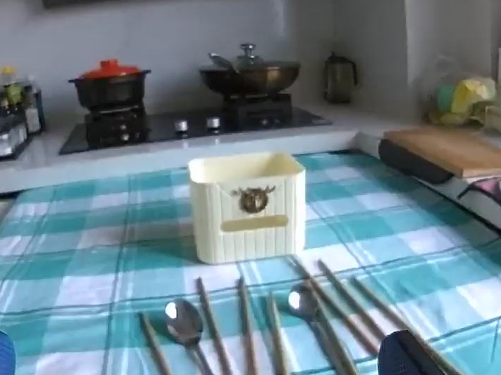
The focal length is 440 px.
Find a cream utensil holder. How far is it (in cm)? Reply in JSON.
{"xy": [246, 200], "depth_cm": 59.0}
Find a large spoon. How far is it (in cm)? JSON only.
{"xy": [184, 320], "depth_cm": 48.3}
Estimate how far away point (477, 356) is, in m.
0.375
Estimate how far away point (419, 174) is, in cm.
81.2
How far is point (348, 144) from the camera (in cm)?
108.3
